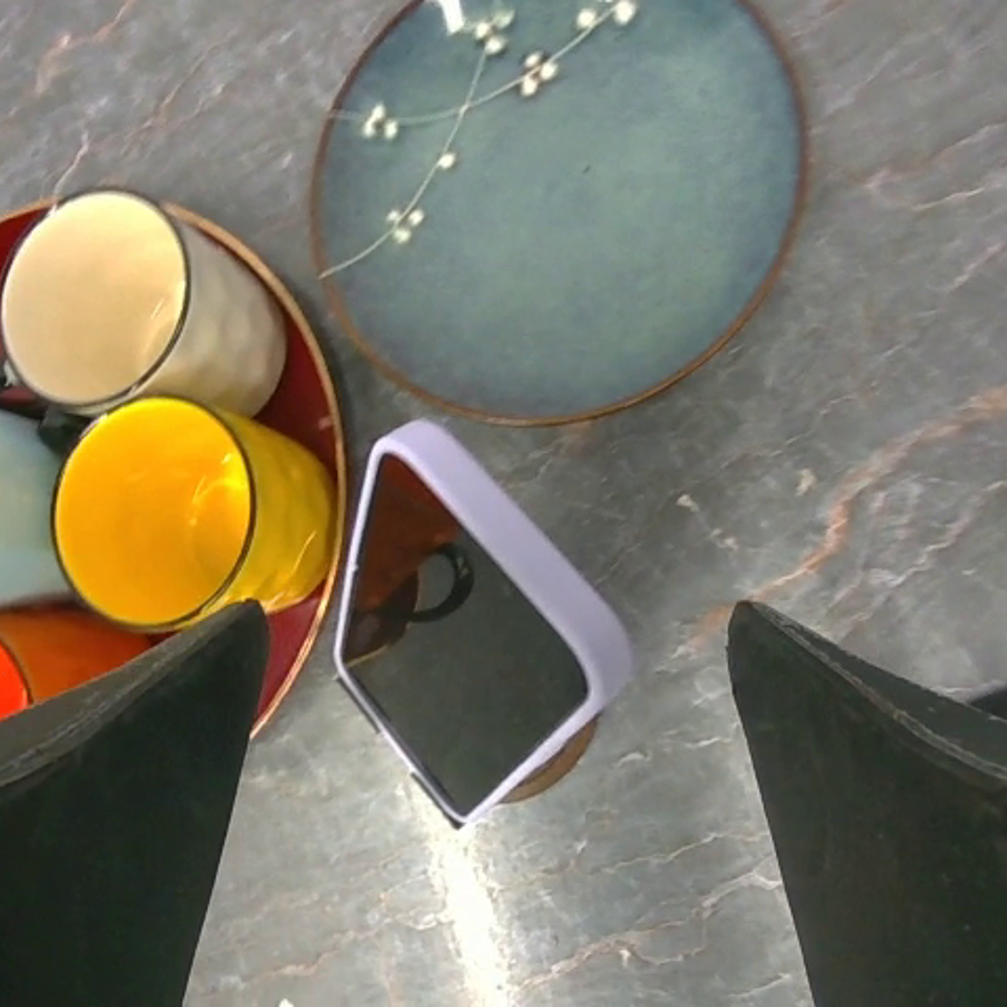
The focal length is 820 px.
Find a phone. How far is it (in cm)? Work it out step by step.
Pixel: (479, 651)
Endpoints: (359, 515), (559, 747)
Size in the image = sqrt((559 - 359)**2 + (747 - 515)**2) = 306 px
Real size ~ 7.4 cm
Depth = focal length * real size / size in the image = 820 * 7.4 / 306 = 19.8 cm
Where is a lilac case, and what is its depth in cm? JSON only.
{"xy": [483, 508], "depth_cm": 16.6}
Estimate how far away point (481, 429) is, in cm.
36.7
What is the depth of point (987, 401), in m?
0.318
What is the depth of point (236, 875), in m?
0.376
